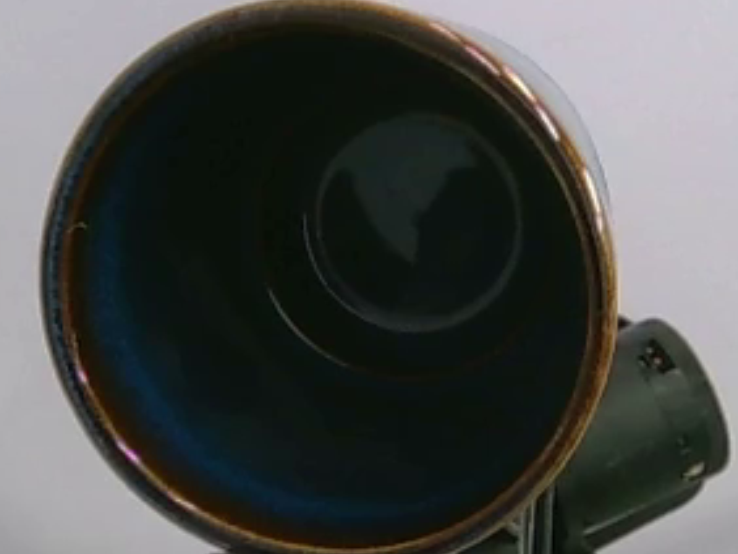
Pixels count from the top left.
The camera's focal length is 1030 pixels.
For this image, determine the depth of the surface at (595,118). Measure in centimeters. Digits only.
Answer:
69.8
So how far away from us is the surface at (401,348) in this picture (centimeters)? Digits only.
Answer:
15.6
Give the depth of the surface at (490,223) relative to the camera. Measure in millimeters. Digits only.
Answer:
155
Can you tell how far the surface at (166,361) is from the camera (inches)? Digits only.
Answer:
4.9
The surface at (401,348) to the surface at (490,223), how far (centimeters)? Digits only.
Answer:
2.3
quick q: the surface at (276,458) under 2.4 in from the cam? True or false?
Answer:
false
